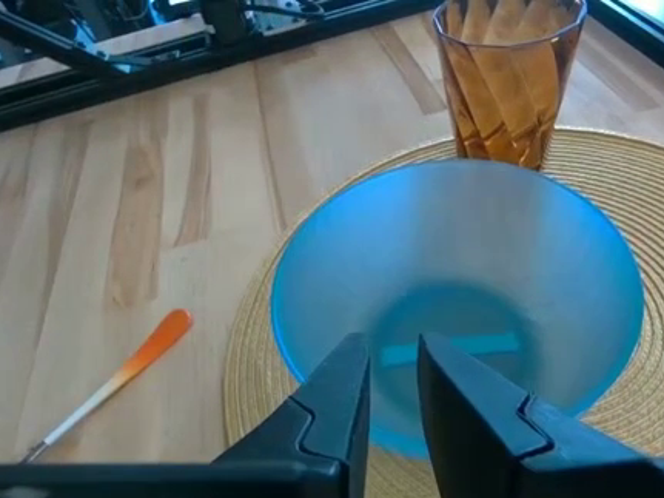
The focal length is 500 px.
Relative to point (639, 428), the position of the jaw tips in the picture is higher.
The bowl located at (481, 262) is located 21.5 centimeters from the end effector's fingertips.
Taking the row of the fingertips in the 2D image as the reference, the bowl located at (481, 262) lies above it.
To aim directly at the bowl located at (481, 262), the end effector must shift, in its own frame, down.
